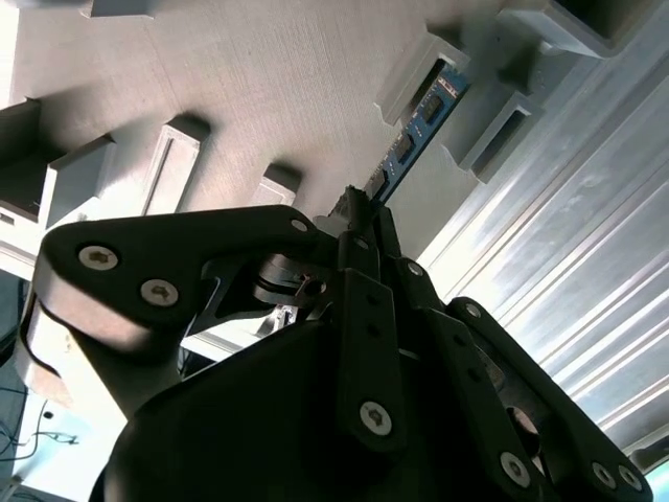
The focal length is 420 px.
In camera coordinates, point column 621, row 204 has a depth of 7.9 inches.
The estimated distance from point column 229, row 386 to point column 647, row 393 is 12.1 inches.
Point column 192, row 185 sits 8.0 inches from the camera.
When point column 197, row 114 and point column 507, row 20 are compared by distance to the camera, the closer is point column 507, row 20.
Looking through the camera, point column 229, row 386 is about 2.7 inches away.
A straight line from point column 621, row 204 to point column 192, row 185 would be 8.3 inches long.
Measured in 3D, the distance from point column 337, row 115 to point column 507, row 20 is 3.0 inches.
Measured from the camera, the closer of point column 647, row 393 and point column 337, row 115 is point column 337, row 115.
